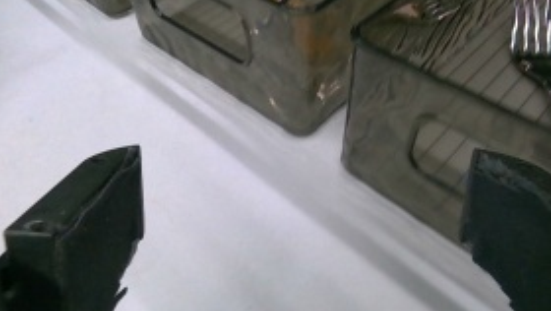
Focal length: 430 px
Let me know the depth of pixel (544, 117). I need it in mm. Just the number.
222
From the camera, how far is pixel (404, 306)? I need it in mm. Just the number.
168
Work out whether pixel (4, 22) or pixel (292, 128) is the more distant one.
pixel (4, 22)
How far does the camera sit from pixel (404, 36)? I need it in mm. Just the number.
192
Depth reading at pixel (502, 142)? I need it in mm. Just the number.
133
Determine the distance from pixel (298, 256) to pixel (292, 128). I need it in mm. Just the number.
69
Range to pixel (298, 256)? I need it in mm. Just the number.
183
